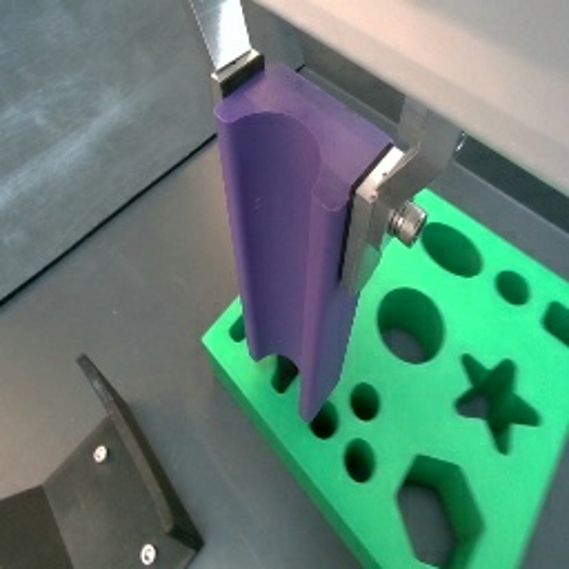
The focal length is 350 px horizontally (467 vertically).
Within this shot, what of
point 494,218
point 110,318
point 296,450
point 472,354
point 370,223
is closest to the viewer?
point 370,223

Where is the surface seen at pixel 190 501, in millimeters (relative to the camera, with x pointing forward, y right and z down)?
(272, -69, 128)

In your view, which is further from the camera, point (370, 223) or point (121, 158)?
point (121, 158)

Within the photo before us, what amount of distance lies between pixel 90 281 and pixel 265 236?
0.955 ft

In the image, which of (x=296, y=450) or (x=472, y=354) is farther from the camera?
(x=472, y=354)

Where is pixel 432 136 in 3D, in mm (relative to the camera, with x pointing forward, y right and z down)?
(91, 40, -29)

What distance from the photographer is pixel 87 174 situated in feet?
1.321

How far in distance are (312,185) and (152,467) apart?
7.47 inches

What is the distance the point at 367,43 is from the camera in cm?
8.0

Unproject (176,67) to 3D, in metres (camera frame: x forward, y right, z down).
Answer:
(0.445, -0.131, -0.210)

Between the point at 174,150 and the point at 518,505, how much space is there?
0.432 meters

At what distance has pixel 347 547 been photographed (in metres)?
0.250

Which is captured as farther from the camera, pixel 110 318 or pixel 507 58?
pixel 110 318

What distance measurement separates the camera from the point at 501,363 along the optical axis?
25.6cm

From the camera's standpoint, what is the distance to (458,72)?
0.228 ft

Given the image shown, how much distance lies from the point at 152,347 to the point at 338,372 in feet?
0.667

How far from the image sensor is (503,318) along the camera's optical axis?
267 mm

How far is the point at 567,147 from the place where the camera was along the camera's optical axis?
6.3 cm

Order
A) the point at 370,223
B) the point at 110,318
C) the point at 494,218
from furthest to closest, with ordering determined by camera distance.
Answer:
the point at 494,218 → the point at 110,318 → the point at 370,223

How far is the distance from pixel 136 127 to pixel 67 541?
334 mm

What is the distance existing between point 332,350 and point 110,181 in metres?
0.352

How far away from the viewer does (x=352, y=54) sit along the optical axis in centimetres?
8.4

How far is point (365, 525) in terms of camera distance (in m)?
0.212
